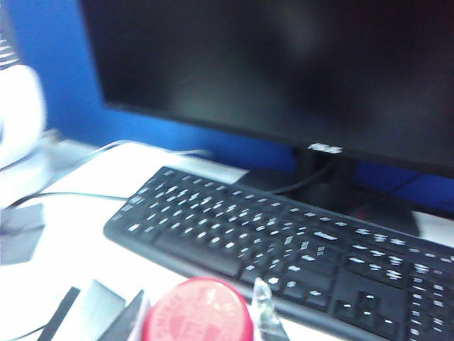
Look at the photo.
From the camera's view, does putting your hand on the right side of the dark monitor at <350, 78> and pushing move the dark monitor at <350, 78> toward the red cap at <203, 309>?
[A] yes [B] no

[A]

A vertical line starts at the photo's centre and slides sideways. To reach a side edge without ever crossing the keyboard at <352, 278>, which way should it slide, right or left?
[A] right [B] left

[B]

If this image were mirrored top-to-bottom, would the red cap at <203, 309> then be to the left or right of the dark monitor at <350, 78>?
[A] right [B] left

[B]

